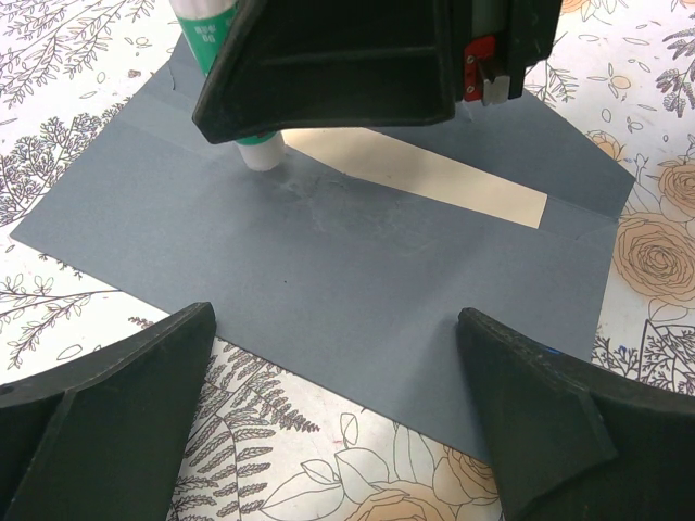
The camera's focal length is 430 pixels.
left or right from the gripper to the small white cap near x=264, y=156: left
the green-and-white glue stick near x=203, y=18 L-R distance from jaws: 3.5 cm to the left
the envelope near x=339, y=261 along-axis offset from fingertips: 2.4 cm
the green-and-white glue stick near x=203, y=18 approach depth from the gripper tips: 4.1 cm
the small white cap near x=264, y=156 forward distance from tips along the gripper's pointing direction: 5.3 cm
